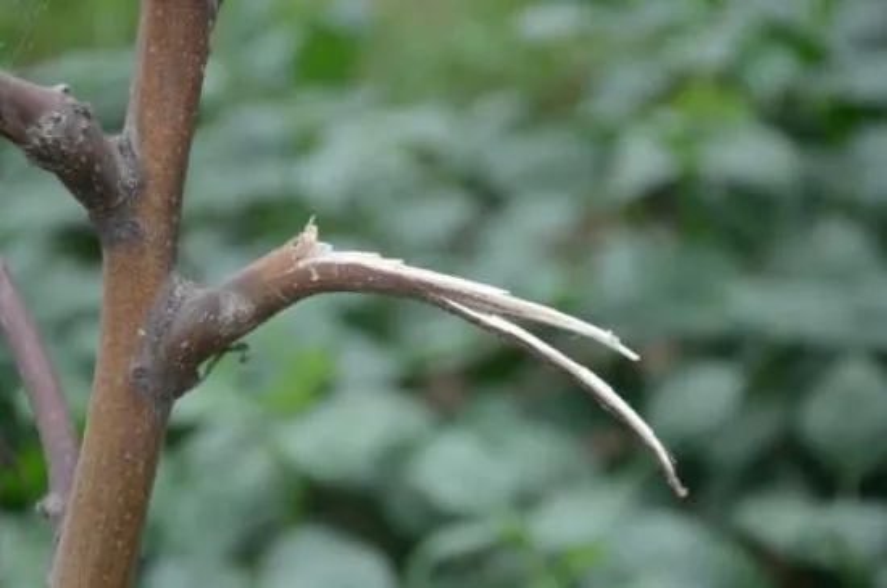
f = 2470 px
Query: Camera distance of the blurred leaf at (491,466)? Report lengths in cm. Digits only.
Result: 128.1
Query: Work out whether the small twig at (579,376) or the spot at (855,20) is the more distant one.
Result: spot at (855,20)
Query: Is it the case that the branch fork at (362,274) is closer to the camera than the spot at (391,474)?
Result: Yes
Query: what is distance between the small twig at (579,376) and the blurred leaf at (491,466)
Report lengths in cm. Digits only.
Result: 60.6
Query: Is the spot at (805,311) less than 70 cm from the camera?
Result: No
